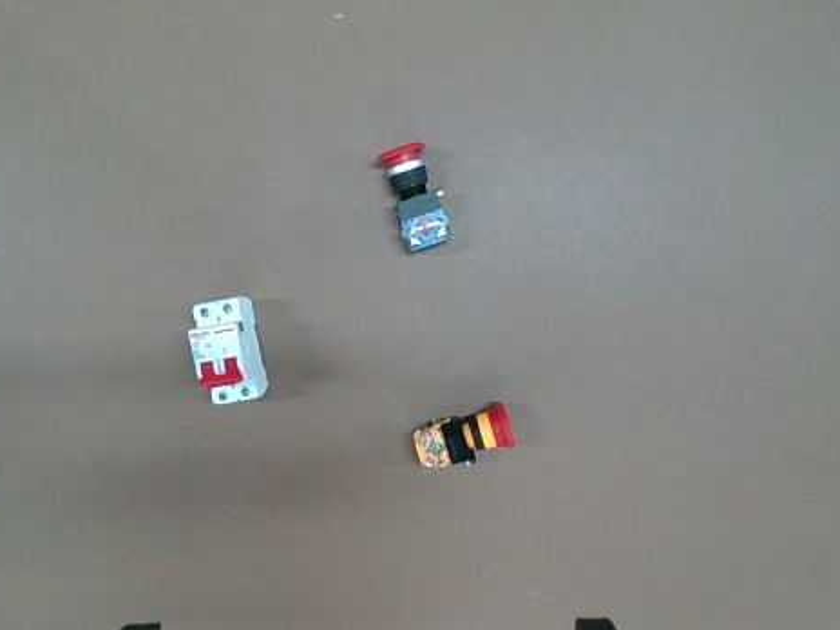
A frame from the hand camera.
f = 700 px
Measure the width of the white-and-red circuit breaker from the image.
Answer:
About 4.9 cm
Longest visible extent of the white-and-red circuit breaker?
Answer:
About 7.5 cm
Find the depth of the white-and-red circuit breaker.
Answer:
About 50.2 cm
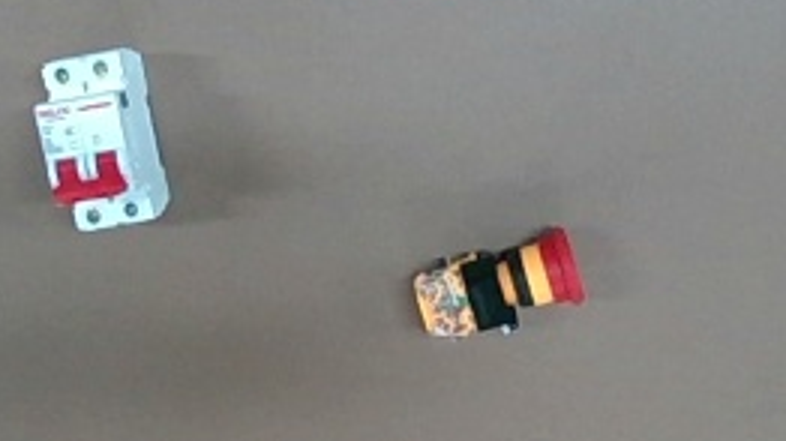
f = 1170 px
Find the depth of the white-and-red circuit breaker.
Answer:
About 49.4 cm
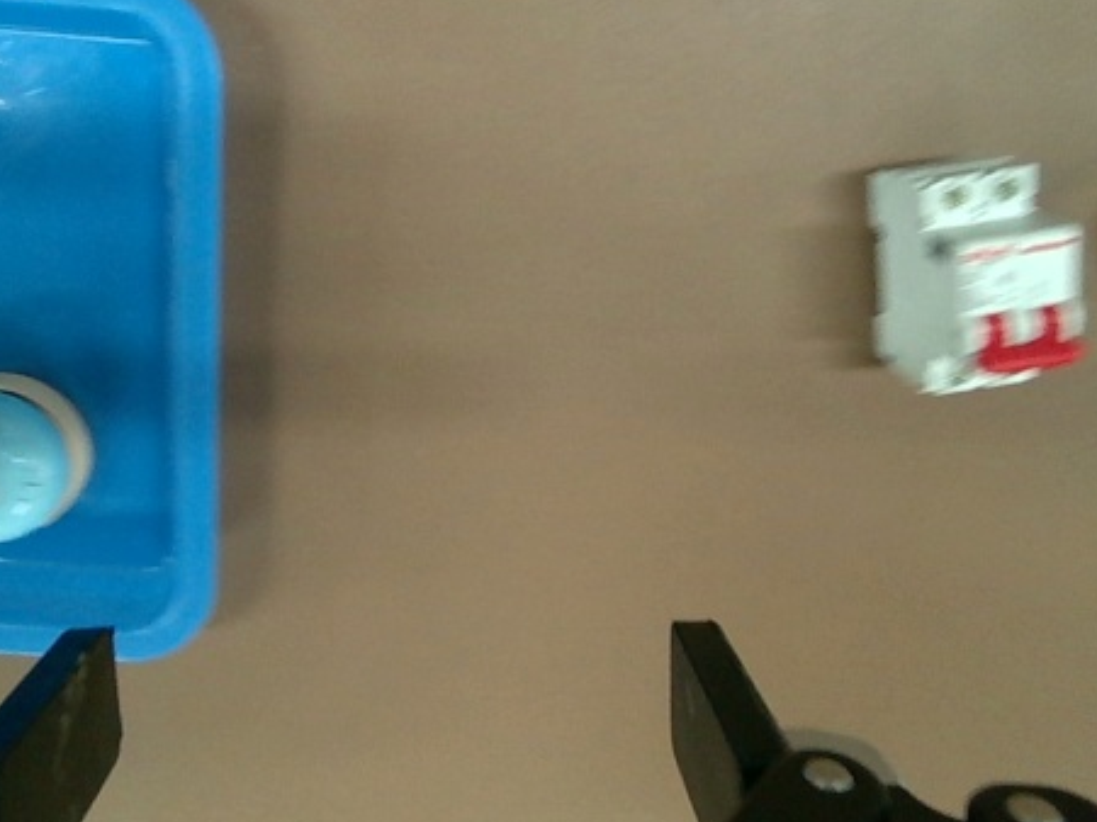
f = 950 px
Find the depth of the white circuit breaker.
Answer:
About 29.6 cm
